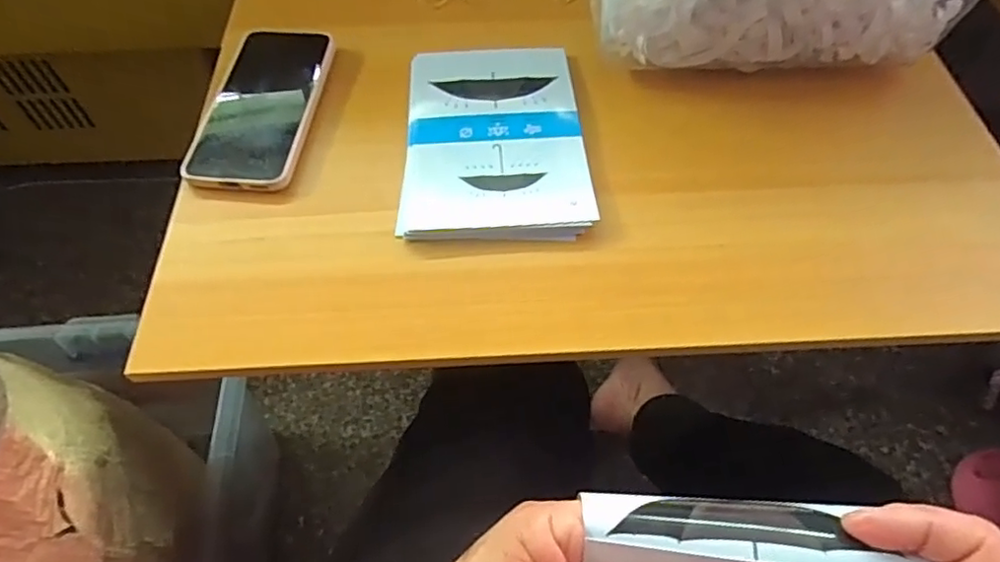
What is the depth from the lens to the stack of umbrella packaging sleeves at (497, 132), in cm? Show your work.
Edge pixels: (397, 212), (599, 212)
Physical span across the view ≈ 14.8 cm
Span in pixels = 599 − 397 = 202 px
Focal length ≈ 610 px
Distance = focal length × physical span / span in pixels = 610 × 14.8 / 202 = 44.7 cm
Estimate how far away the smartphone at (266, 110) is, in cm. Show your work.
Edge pixels: (287, 31), (230, 188)
Physical span across the view ≈ 12.5 cm
Span in pixels = √((287 − 230)² + (188 − 31)²) = 167 px
Distance = focal length × physical span / span in pixels = 610 × 12.5 / 167 = 45.7 cm
